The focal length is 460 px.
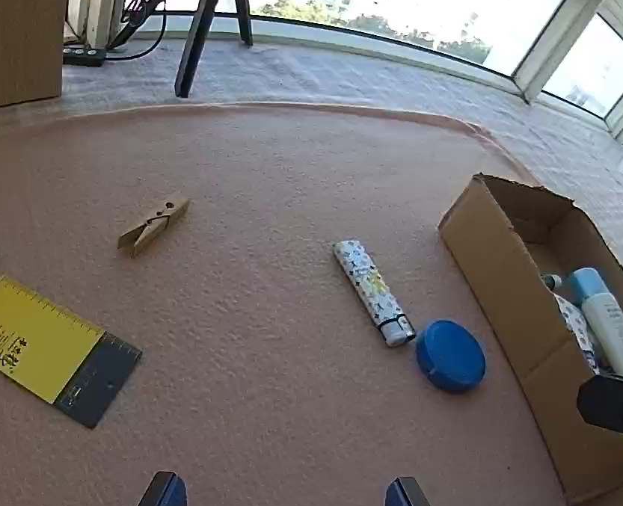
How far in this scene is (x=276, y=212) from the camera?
330 millimetres

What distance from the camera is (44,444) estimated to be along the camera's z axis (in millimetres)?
168

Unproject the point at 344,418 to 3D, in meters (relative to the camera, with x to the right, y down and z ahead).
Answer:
(0.018, 0.088, 0.234)

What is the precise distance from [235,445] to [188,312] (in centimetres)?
8.0

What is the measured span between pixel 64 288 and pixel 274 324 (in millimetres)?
122

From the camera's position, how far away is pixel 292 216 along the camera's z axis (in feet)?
1.094

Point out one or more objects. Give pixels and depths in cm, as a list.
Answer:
- wooden clothespin [153,224]: 26.8 cm
- cardboard box [516,316]: 30.6 cm
- black tripod [208,2]: 39.0 cm
- yellow card ruler [47,347]: 20.0 cm
- blue round lid [451,355]: 27.9 cm
- patterned lighter [374,291]: 29.5 cm

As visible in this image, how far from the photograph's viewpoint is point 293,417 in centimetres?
22.4

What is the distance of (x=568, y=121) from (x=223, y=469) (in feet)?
4.022

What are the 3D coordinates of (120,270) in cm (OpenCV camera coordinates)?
(-10.9, 0.6, 25.0)

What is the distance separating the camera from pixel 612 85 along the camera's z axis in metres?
1.201

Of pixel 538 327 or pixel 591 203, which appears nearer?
pixel 538 327

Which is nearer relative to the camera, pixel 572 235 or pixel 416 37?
pixel 572 235

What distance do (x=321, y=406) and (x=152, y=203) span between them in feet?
0.566

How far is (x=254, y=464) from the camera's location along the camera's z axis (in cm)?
19.9

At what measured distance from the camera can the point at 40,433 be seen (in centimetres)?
17.1

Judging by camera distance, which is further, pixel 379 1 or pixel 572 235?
pixel 379 1

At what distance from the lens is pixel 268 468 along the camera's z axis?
7.88 inches
